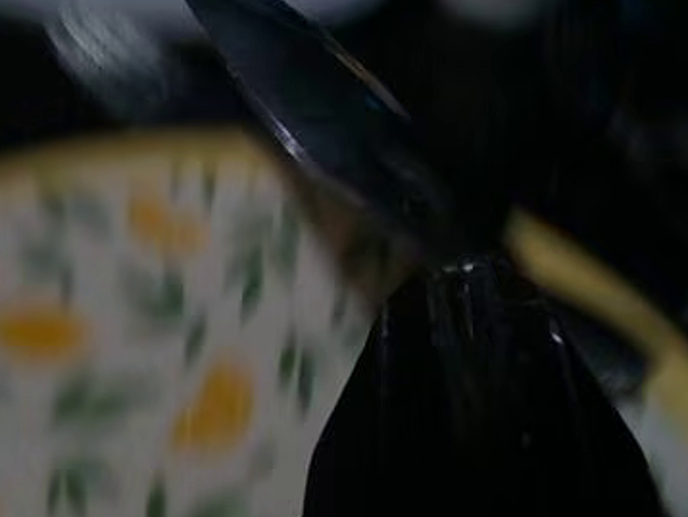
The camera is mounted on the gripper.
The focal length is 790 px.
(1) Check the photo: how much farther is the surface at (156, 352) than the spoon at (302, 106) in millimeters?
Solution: Roughly 30mm.
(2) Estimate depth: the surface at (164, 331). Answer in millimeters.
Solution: Roughly 161mm.
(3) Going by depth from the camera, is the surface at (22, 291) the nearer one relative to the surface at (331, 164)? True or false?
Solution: False.
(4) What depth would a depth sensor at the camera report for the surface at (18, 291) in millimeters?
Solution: Roughly 161mm.
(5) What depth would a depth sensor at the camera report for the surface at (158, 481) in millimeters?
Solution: Roughly 143mm.
